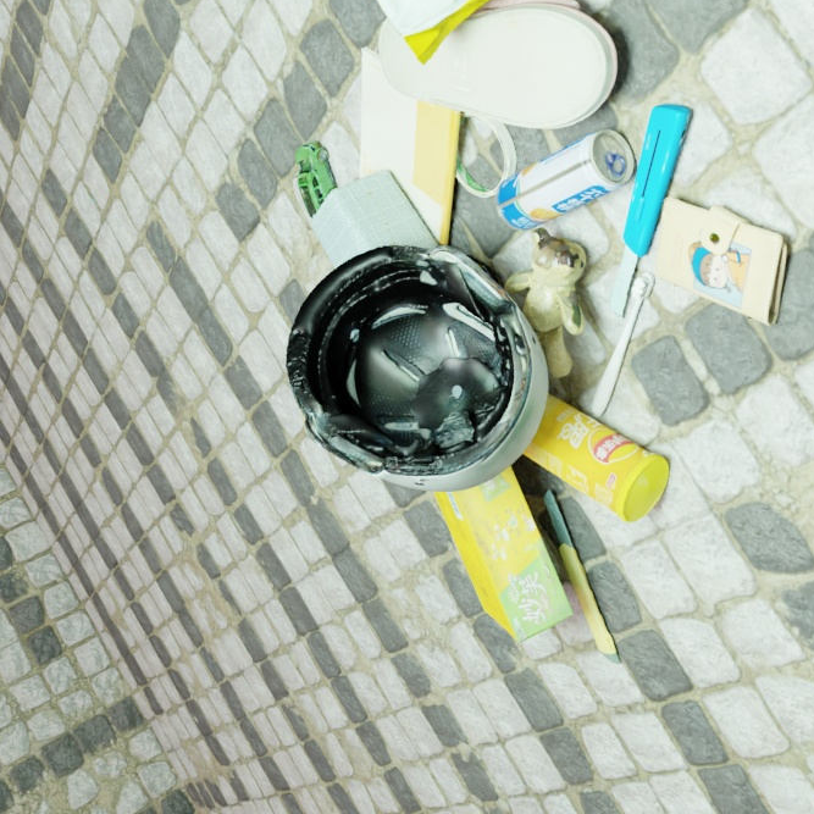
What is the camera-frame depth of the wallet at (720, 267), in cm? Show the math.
Edges: (656, 230), (784, 284)
True span across the view ~ 11.5 cm
Span in pixels = sqrt((784 - 656)**2 + (284 - 230)**2) = 139 px
Focal length ~ 1120 px
Distance = focal length * true span / span in pixels = 1120 * 11.5 / 139 = 92.7 cm
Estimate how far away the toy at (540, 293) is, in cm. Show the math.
Edges: (557, 237), (553, 377)
True span across the view ~ 13.5 cm
Span in pixels = sqrt((557 - 553)**2 + (377 - 237)**2) = 140 px
Distance = focal length * true span / span in pixels = 1120 * 13.5 / 140 = 108.0 cm
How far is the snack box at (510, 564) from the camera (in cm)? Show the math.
Edges: (474, 486), (540, 632)
True span across the view ~ 17.6 cm
Span in pixels = sqrt((540 - 474)**2 + (632 - 486)**2) = 160 px
Distance = focal length * true span / span in pixels = 1120 * 17.6 / 160 = 123.2 cm
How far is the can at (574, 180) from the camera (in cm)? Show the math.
Edges: (501, 215), (630, 146)
True span across the view ~ 13.1 cm
Span in pixels = sqrt((630 - 501)**2 + (215 - 146)**2) = 146 px
Distance = focal length * true span / span in pixels = 1120 * 13.1 / 146 = 100.5 cm
